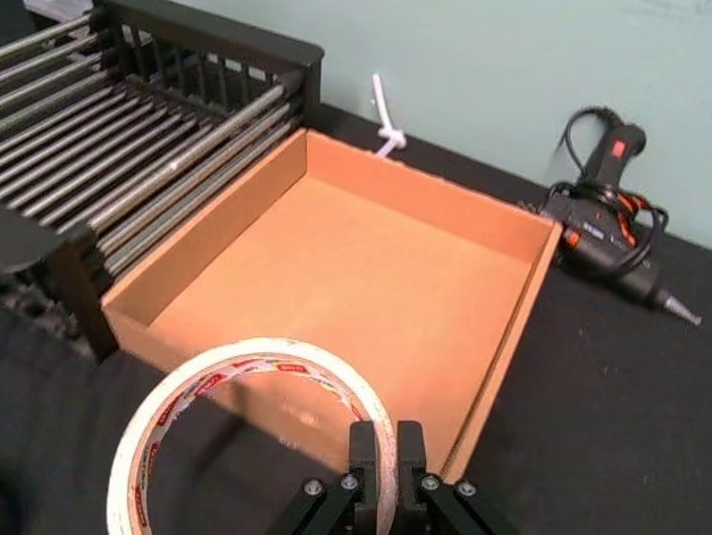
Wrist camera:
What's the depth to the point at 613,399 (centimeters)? 29.1 cm
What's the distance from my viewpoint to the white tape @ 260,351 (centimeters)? 19.0 cm
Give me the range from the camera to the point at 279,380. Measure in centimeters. 28.7 cm
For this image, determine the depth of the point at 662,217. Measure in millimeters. 342 mm
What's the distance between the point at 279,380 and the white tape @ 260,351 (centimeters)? 10.2 cm
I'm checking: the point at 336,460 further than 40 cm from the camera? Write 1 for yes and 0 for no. 0
